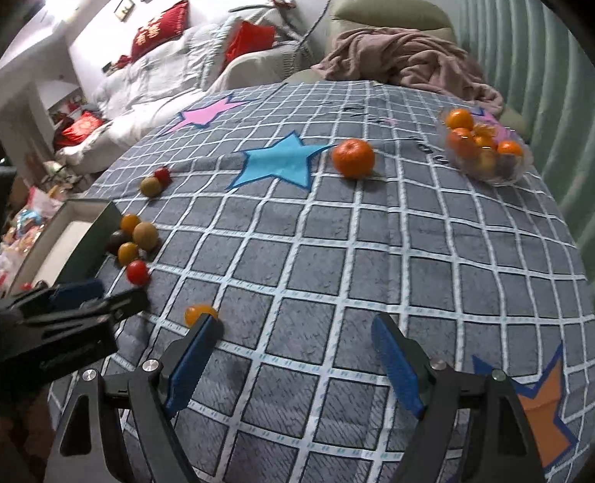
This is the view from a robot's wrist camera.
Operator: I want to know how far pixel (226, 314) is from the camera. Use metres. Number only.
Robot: 0.141
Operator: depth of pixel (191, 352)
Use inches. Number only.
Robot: 3.1
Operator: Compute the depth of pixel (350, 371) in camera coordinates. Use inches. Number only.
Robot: 4.3
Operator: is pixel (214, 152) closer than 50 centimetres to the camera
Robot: yep
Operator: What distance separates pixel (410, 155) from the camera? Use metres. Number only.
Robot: 0.228
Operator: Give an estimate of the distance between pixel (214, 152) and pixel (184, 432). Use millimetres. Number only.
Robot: 307
